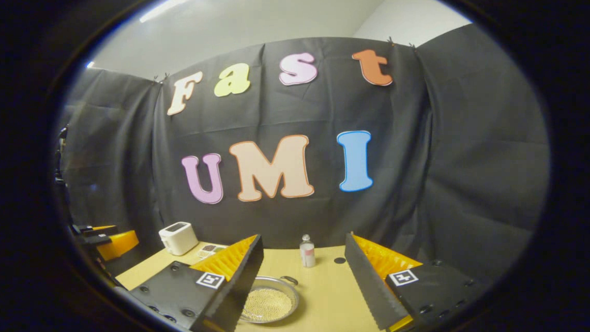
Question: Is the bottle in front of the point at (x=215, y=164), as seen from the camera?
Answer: yes

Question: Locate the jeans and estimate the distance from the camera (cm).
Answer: no jeans in this image

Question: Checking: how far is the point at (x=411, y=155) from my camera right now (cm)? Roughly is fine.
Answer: approx. 70 cm

